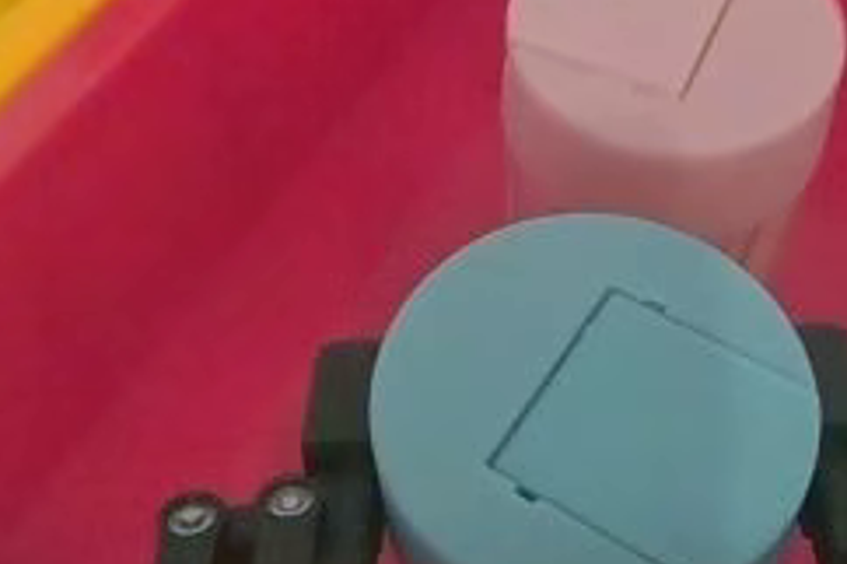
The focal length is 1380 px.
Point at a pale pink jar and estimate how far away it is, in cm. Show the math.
Location: (670, 82)
Edges: (504, 34), (834, 114)
Apparent size = sqrt((834 - 504)^2 + (114 - 34)^2) = 340 px
Physical size ≈ 4.8 cm
Depth = focal length * physical size / apparent size = 1380 * 4.8 / 340 = 19.5 cm
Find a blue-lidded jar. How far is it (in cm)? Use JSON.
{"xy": [596, 450], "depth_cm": 14.7}
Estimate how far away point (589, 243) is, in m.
0.161
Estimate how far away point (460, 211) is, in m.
0.277
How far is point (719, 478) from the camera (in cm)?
14.5
